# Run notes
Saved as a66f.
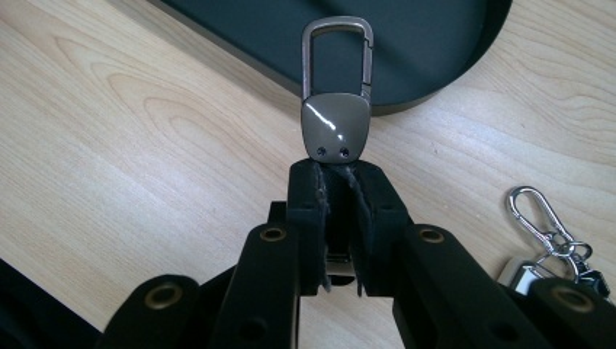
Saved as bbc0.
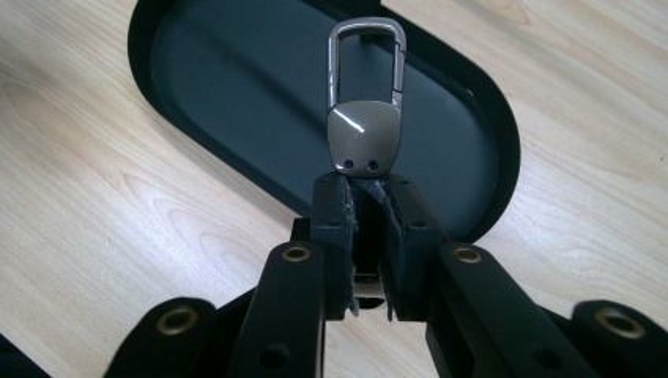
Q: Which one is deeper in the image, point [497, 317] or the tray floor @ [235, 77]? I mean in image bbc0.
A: the tray floor @ [235, 77]
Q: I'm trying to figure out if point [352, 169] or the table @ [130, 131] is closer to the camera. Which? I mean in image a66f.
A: point [352, 169]
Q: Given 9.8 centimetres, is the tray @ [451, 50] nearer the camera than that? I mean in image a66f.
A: nope
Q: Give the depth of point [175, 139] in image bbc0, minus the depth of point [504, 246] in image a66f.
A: 6.8 centimetres
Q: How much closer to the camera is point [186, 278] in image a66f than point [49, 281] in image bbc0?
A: 18.4 centimetres
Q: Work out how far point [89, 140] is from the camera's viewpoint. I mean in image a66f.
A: ~20.5 centimetres
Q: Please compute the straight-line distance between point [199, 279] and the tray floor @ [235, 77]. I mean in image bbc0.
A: ~15.4 centimetres
